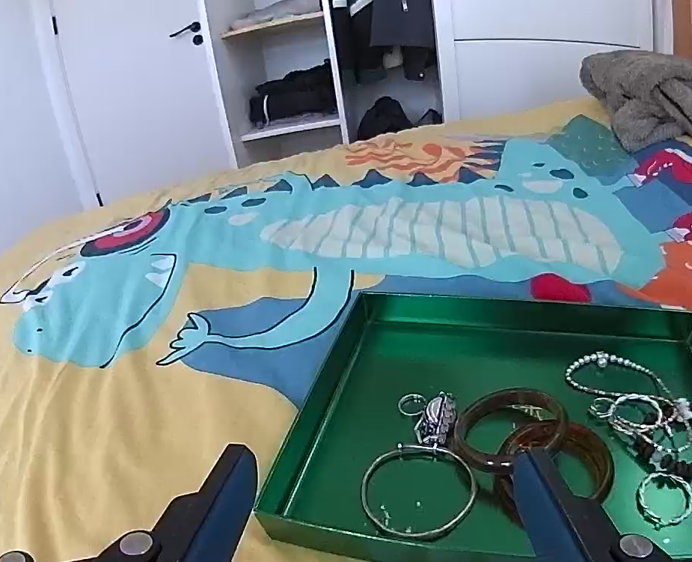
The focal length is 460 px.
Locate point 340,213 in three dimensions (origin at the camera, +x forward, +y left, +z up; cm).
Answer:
(64.6, 0.8, 9.5)

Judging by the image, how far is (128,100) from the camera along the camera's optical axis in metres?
1.969

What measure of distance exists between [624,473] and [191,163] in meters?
2.213

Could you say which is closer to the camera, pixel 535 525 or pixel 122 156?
pixel 535 525

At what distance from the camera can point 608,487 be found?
0.220 metres

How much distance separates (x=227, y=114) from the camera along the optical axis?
1.436m

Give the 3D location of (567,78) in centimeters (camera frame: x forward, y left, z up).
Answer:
(125.5, -68.7, 67.1)

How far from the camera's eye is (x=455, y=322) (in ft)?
1.265

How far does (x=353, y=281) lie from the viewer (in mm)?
477

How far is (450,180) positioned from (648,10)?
1.167 metres

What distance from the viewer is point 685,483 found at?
8.27 inches

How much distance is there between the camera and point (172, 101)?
196.2 cm

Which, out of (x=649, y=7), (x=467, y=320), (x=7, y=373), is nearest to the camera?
(x=467, y=320)

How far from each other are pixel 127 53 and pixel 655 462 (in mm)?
2384

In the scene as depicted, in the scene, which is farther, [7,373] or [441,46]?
[441,46]

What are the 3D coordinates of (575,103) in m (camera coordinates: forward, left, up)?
(0.939, -0.529, 0.435)

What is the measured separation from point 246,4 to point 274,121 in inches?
22.18

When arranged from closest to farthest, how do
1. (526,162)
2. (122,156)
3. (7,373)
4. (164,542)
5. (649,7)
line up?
(164,542)
(7,373)
(526,162)
(649,7)
(122,156)

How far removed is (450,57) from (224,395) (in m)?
1.278

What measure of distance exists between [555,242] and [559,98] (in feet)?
3.575

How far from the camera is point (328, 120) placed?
1508 millimetres

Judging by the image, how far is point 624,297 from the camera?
36.7 centimetres

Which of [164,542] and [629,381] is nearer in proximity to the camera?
[164,542]
